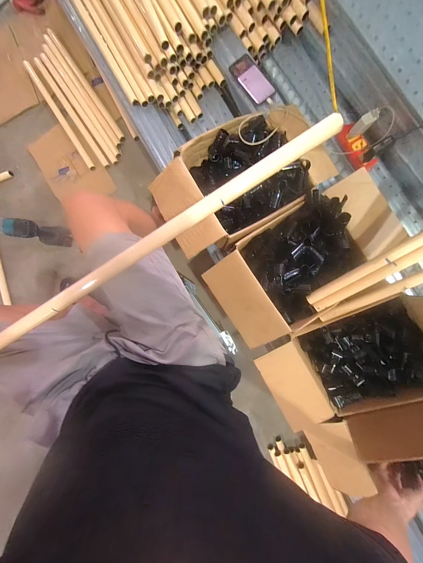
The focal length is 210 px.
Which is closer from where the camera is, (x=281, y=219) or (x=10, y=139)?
(x=281, y=219)

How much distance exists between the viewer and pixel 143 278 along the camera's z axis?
0.36 m

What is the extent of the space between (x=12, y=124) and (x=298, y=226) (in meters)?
1.29

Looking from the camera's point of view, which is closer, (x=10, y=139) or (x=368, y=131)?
(x=368, y=131)

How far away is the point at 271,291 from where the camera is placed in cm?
60.1

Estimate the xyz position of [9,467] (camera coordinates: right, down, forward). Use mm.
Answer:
(-1120, 1030, 1170)

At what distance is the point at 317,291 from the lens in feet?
1.91

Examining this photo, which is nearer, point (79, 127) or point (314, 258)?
point (314, 258)

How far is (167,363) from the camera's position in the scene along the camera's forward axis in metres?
0.36

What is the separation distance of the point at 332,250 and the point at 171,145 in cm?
62.3

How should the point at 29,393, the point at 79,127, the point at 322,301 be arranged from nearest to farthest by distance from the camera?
the point at 29,393 → the point at 322,301 → the point at 79,127

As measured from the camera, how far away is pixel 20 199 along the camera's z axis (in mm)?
985

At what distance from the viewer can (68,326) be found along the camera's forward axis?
47.1 cm

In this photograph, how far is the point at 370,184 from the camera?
591 mm

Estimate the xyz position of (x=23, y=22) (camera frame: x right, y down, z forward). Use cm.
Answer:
(-83.7, -115.1, 94.0)

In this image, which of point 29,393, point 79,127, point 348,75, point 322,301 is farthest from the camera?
point 79,127

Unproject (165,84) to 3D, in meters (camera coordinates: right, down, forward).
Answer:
(-0.160, -0.679, 0.730)

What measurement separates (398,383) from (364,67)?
35.38 inches

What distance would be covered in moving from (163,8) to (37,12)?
77.2cm

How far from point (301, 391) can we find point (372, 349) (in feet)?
0.78

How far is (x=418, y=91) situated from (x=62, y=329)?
3.385 ft

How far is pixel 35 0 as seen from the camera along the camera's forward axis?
2.964ft

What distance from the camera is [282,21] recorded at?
0.67 m
